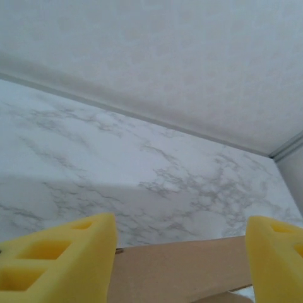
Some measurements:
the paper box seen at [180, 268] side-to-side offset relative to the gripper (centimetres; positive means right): -0.1
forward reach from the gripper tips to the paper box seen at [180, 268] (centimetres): 6.4
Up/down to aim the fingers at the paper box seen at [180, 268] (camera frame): down
